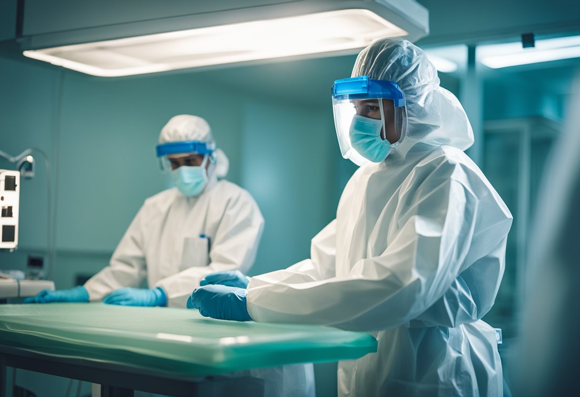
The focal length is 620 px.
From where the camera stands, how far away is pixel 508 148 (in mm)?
2936

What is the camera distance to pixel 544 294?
2.69 m

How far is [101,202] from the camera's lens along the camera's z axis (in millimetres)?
3830

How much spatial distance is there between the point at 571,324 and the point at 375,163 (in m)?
1.21

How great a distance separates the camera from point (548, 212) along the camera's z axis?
108 inches

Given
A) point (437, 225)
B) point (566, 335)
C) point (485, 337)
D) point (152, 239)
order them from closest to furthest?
point (437, 225) < point (485, 337) < point (566, 335) < point (152, 239)

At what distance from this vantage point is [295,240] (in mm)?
3562

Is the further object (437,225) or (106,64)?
(106,64)

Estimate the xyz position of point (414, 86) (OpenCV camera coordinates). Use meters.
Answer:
(0.38, -0.35, 1.91)

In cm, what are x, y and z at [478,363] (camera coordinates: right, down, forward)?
(57, 50, 186)

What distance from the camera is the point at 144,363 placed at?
4.91ft

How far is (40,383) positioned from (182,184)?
1.42 meters

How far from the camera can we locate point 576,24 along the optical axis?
8.73 ft

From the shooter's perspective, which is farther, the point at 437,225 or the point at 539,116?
the point at 539,116

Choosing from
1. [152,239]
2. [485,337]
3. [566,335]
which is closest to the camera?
[485,337]

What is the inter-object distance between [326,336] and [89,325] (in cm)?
71

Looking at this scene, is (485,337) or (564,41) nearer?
(485,337)

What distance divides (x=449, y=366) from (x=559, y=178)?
131cm

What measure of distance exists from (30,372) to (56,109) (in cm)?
150

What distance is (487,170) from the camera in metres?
2.95

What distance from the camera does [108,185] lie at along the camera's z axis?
12.6 ft

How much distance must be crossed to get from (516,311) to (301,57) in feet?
4.93

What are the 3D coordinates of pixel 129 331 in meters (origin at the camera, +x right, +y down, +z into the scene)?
(-0.42, 0.35, 1.62)
